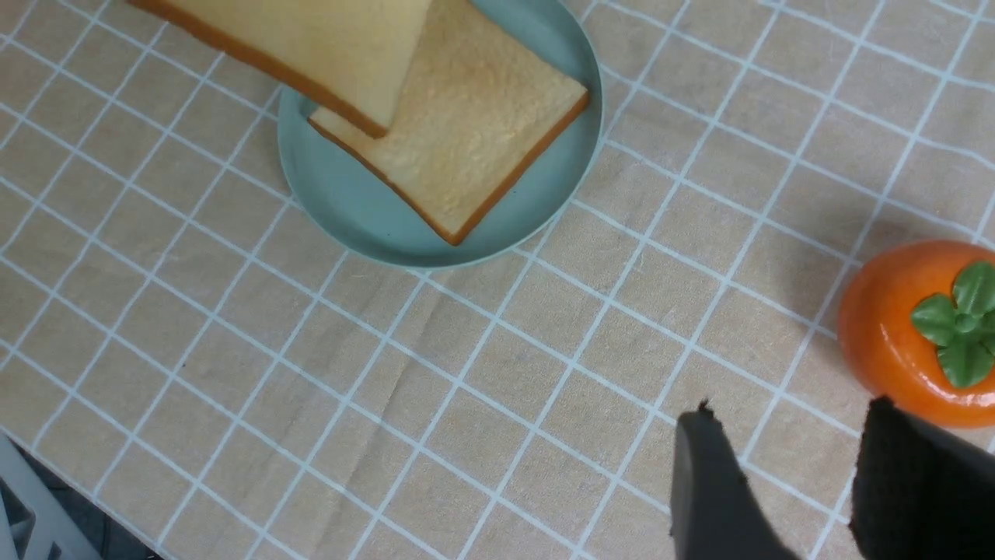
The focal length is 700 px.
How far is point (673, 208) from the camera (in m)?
0.392
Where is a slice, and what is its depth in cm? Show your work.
Position in the image: (488, 103)
Edge pixels: (384, 180), (514, 39)
Size in pixels = √((514 − 384)² + (180 − 39)²) = 192 px
True size ≈ 10.9 cm
Depth = focal length × true size ÷ size in pixels = 700 × 10.9 ÷ 192 = 39.7 cm
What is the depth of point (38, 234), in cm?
44.8
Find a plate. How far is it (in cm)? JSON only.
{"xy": [347, 199], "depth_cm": 41.6}
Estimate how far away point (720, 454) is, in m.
0.096
